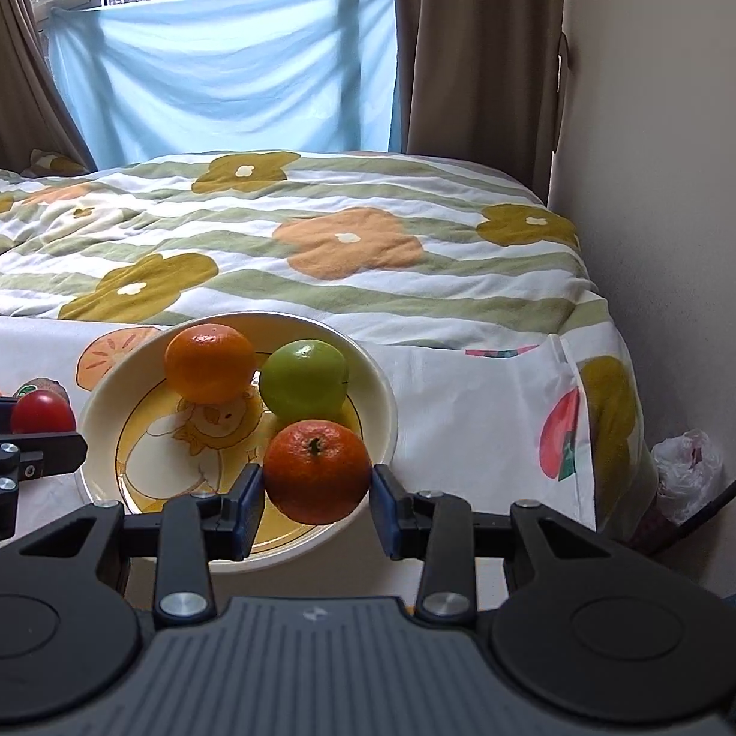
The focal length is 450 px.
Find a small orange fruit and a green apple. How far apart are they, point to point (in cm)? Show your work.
Small orange fruit: pixel (209, 361), depth ≈ 27.7 cm
Green apple: pixel (305, 377), depth ≈ 26.4 cm
Difference across the image ≈ 6.2 cm
Depth difference = 27.7 - 26.4 = 1.3 cm
Distance = sqrt(difference across the image^2 + depth difference^2) = sqrt(6.2^2 + 1.3^2) = 6.3 cm
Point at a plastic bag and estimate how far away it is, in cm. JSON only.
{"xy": [688, 461], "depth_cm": 51.2}
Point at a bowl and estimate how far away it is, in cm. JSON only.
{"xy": [155, 448], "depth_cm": 28.1}
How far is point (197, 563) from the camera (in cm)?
7.0
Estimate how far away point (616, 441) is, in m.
0.467
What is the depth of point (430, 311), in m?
0.670
